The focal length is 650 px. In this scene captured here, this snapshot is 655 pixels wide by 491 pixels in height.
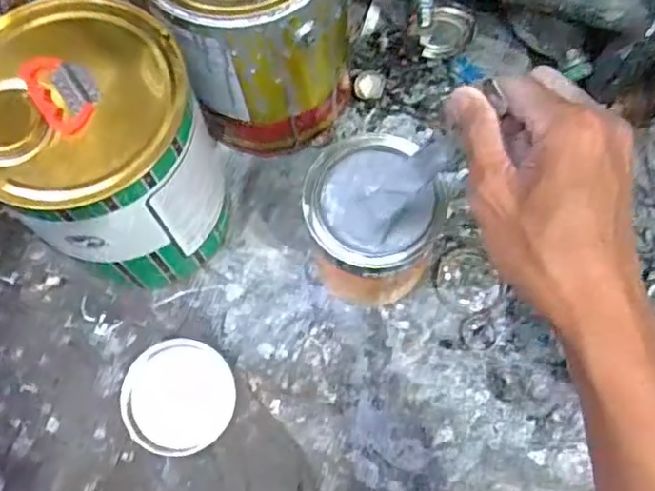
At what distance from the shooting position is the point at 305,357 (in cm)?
58.2

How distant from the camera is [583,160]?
0.285m

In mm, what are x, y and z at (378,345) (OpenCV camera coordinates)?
(46, 91, 587)

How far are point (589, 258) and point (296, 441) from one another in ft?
1.111

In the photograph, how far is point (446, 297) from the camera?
0.599 m

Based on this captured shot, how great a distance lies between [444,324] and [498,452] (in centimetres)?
11.8

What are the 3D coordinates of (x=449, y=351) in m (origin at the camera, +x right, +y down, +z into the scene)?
(0.110, 0.096, 0.585)

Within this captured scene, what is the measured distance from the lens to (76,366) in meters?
0.567

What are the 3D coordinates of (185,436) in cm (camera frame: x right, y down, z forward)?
(-11.9, 15.9, 54.1)

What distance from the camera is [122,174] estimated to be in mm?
421

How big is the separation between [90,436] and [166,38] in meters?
0.334

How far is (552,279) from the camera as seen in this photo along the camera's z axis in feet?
0.940

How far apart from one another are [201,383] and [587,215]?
1.204 ft

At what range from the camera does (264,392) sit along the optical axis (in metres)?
0.560

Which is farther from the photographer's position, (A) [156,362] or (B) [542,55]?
(B) [542,55]

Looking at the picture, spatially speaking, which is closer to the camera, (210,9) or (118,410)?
(210,9)

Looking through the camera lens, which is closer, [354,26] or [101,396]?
[101,396]

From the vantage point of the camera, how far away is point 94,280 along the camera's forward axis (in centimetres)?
60.8

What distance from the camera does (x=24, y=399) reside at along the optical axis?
1.833 feet

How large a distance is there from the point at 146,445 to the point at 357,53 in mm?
437

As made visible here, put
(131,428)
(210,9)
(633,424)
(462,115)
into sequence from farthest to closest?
(131,428) → (210,9) → (462,115) → (633,424)

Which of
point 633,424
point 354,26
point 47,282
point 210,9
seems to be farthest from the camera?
point 354,26

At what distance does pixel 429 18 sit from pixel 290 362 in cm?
35.9
